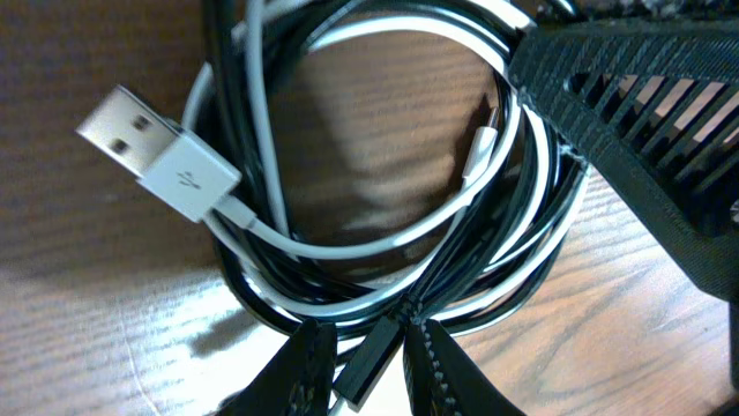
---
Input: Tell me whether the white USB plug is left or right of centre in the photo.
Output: left
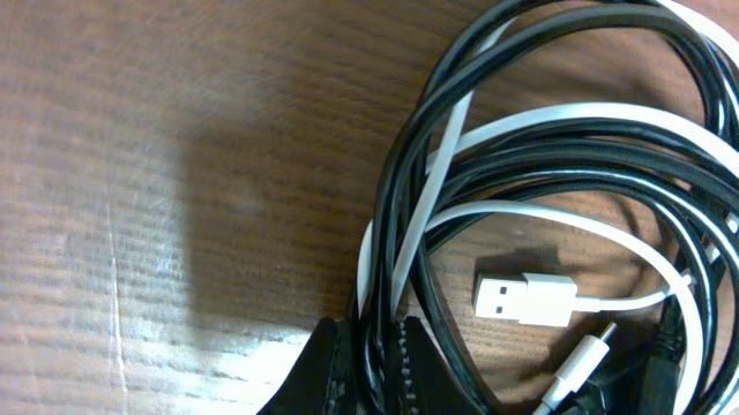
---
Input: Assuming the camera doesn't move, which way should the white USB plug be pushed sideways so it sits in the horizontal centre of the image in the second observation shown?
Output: left
